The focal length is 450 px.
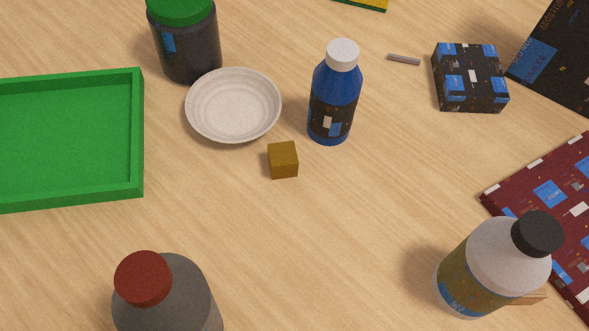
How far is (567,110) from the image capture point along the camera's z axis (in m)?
0.54

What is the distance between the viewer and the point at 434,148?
1.661 ft

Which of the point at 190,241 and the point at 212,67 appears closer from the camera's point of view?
the point at 190,241

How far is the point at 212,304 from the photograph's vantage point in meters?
0.32

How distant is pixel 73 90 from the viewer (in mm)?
519

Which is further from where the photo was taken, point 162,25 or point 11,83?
point 11,83

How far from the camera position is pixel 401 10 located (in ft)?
2.03

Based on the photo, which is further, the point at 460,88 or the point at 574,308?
the point at 460,88

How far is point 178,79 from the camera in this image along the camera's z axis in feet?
1.71

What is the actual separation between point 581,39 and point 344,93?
269mm

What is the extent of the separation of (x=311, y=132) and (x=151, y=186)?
17.9 centimetres

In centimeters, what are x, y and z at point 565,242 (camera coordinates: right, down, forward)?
(26.3, 7.4, 43.8)

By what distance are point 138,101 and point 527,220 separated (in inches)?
15.46

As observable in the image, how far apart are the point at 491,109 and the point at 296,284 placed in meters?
0.31

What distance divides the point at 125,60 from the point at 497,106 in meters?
0.45

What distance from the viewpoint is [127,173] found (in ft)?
1.54

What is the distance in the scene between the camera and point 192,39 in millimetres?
469

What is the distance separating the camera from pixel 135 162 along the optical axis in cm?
45.4

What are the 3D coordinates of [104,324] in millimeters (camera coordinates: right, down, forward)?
(-167, 140, 396)

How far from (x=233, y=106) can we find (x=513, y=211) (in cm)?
31.7

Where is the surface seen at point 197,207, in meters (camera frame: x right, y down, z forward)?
(-0.098, 0.042, 0.456)
